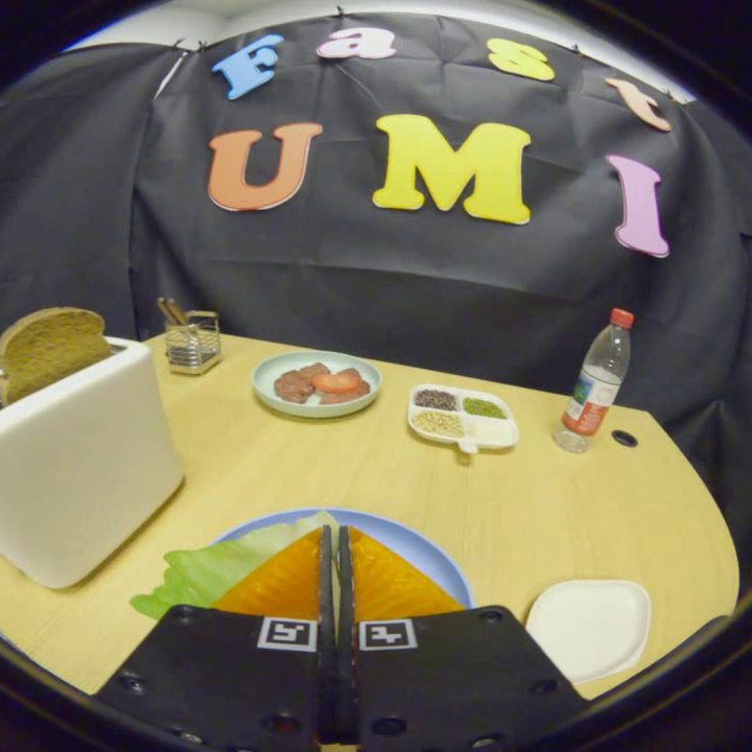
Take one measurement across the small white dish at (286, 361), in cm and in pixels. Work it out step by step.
Real size: about 20.4 cm
Edge pixels: (253, 384), (380, 384)
Size in the image = 380 - 253 = 127 px
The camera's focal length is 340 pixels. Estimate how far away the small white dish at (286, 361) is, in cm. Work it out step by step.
Depth = focal length * real size / size in the image = 340 * 20.4 / 127 = 54.6 cm
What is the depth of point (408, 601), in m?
0.082
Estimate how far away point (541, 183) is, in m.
0.521
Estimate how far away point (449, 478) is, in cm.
35.5
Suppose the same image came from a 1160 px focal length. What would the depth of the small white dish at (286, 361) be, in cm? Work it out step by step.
Depth = focal length * real size / size in the image = 1160 * 20.4 / 127 = 186.3 cm
